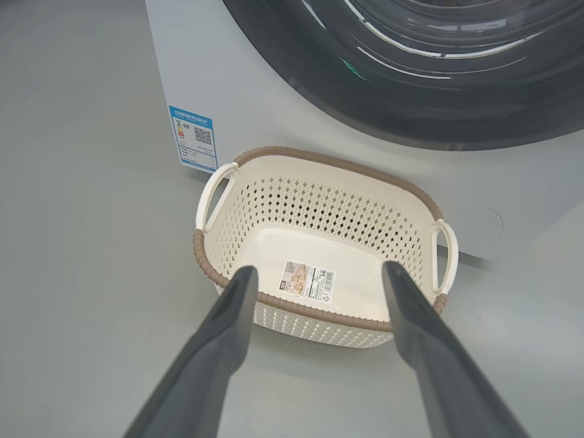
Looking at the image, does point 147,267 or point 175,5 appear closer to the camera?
point 175,5

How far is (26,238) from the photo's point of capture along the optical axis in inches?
18.02

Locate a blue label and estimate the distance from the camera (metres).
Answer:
(192, 137), 0.480 metres

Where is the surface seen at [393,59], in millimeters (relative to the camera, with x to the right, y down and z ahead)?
(100, -157, 308)

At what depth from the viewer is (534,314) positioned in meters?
0.486

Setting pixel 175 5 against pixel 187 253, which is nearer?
pixel 175 5

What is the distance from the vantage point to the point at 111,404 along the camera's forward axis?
0.359 meters

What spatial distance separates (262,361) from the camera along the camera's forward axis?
15.79 inches

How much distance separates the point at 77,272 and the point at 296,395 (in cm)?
32.3

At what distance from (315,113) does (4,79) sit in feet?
2.144

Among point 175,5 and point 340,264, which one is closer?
point 175,5

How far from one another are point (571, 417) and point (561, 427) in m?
0.024

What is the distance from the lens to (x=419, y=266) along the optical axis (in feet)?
1.317

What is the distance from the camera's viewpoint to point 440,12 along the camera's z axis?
0.289 metres

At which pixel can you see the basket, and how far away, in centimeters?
(314, 194), 46.7 centimeters

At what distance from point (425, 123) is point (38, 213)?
53.4 centimetres

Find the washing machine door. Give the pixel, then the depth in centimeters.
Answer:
[418,109], 31.6 centimeters

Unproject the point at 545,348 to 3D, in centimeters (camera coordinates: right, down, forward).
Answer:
(38.2, 19.6, 45.5)

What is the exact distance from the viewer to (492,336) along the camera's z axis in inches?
18.00

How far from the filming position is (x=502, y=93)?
0.284 metres
